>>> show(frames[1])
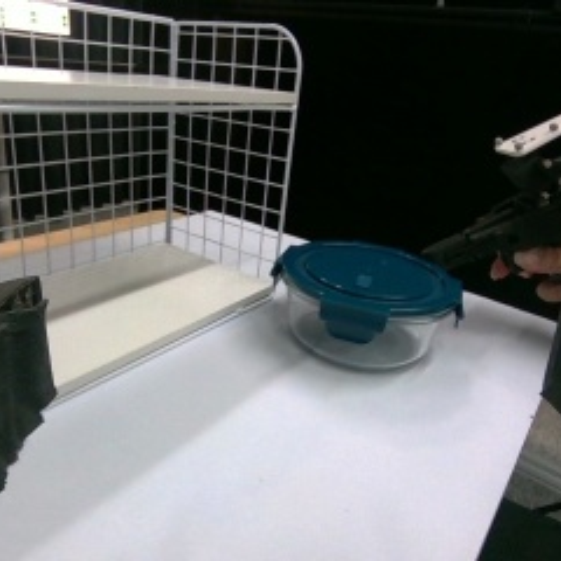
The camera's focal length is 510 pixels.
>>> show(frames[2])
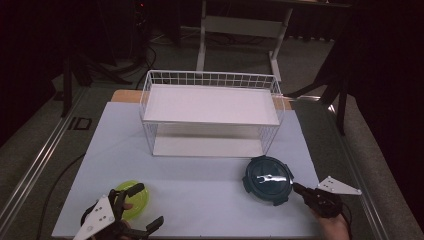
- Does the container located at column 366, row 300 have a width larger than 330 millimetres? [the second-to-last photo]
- no
